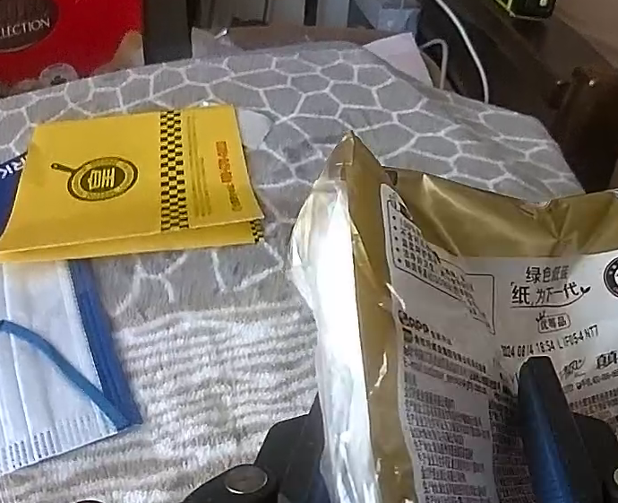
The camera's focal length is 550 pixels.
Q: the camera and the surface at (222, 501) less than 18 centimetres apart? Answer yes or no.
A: yes
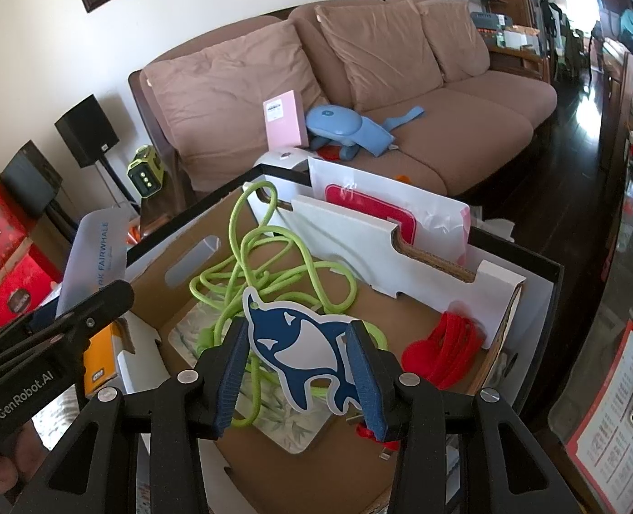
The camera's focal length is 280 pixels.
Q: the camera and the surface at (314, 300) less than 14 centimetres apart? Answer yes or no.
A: no
